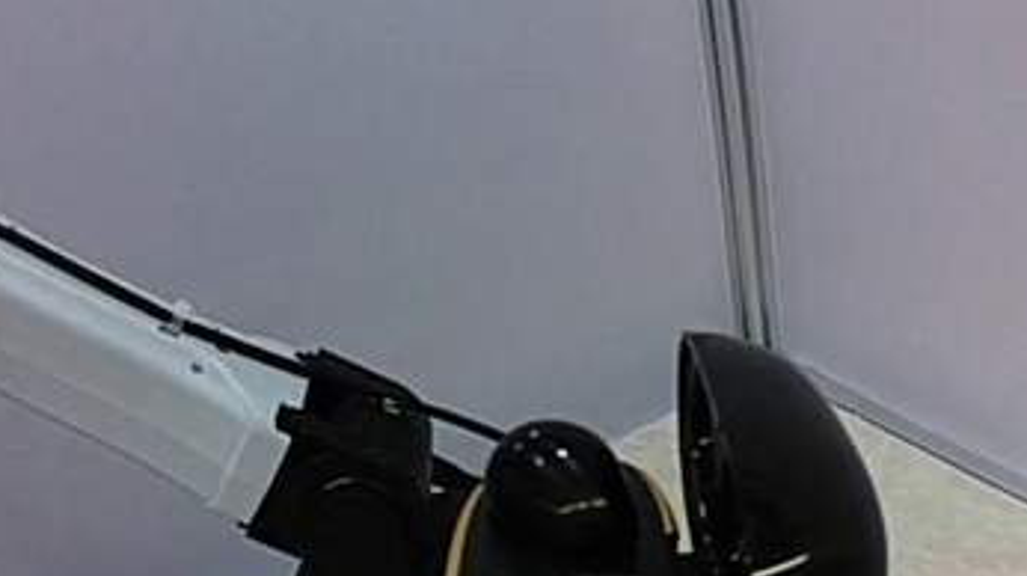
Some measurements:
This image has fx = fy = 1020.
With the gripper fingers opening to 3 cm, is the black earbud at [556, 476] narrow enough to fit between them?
yes
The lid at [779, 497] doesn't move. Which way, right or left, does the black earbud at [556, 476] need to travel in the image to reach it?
right
